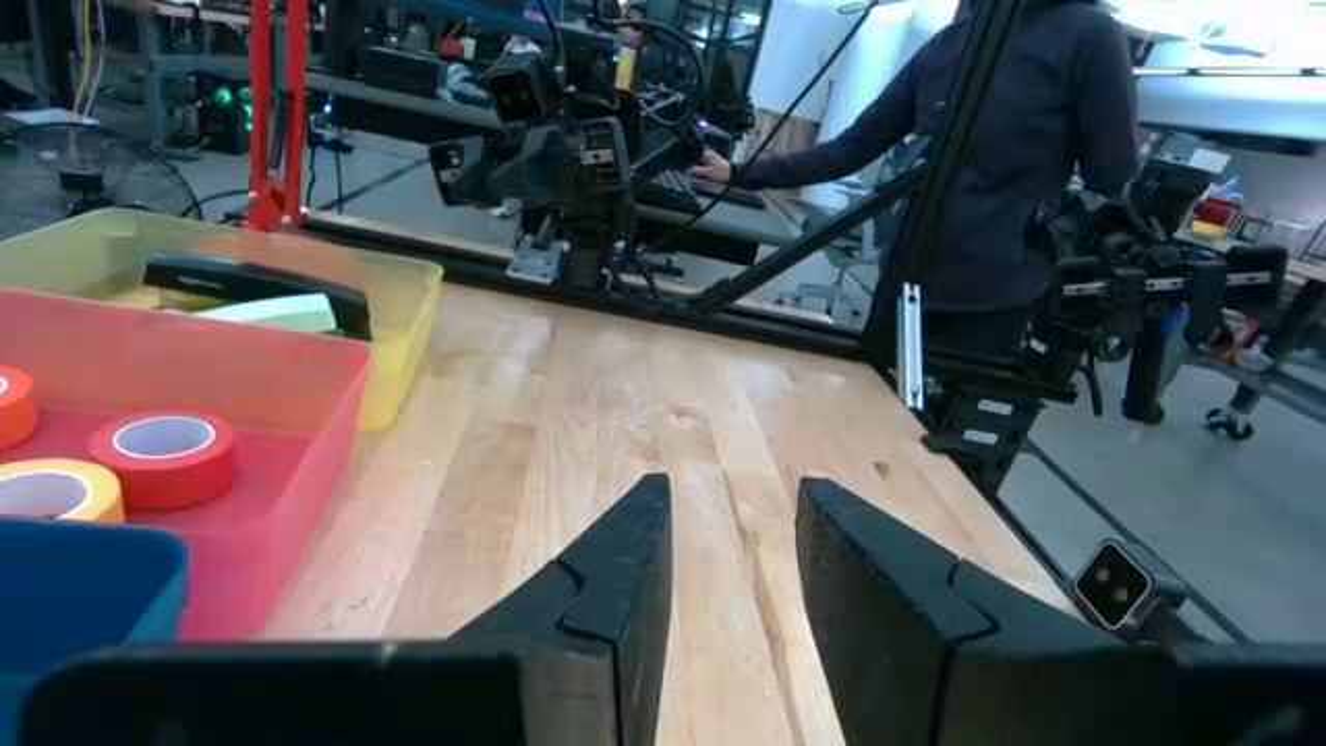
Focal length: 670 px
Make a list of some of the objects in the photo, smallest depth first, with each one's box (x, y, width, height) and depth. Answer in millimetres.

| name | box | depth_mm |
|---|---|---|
| blue plastic bin | [0, 520, 186, 226] | 236 |
| yellow tape roll | [0, 458, 124, 66] | 298 |
| red tape roll | [89, 410, 147, 100] | 335 |
| red tape roll | [0, 365, 39, 85] | 344 |
| red plastic bin | [0, 290, 369, 350] | 373 |
| light green plastic object | [195, 294, 143, 40] | 436 |
| black stapler | [143, 251, 228, 91] | 446 |
| yellow plastic bin | [0, 209, 443, 220] | 499 |
| black fan | [0, 124, 203, 114] | 2403 |

